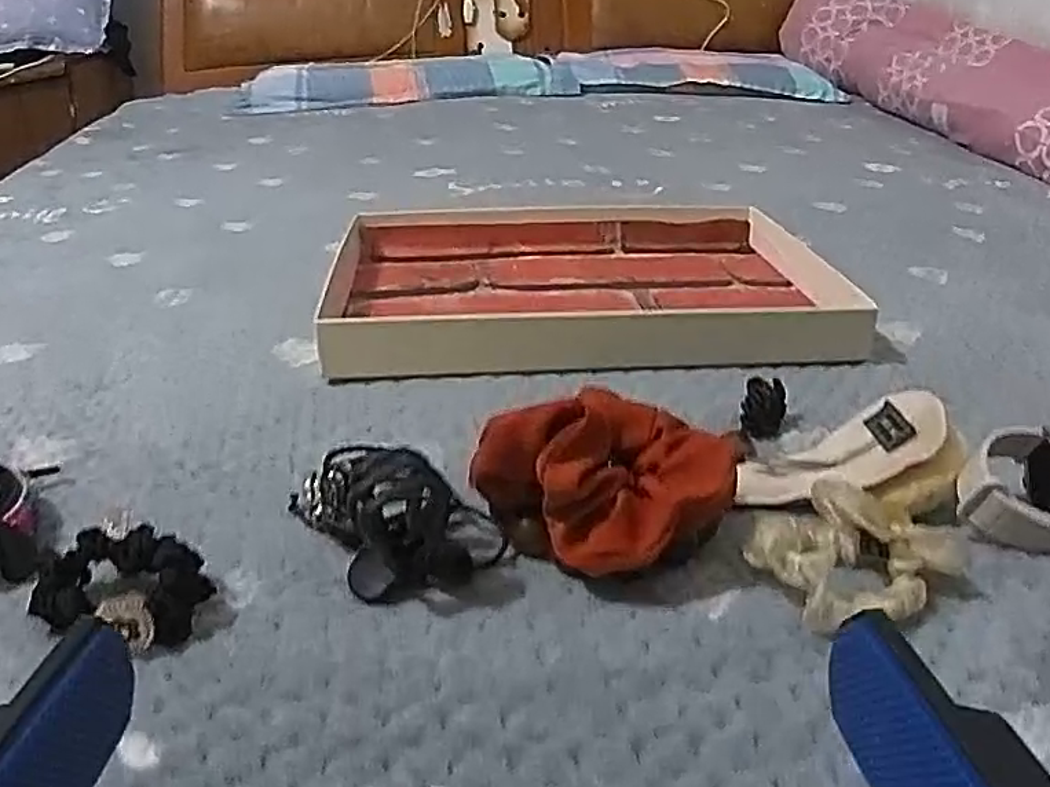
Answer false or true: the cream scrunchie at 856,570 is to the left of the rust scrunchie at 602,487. false
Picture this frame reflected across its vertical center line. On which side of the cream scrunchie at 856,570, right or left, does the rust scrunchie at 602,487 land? right
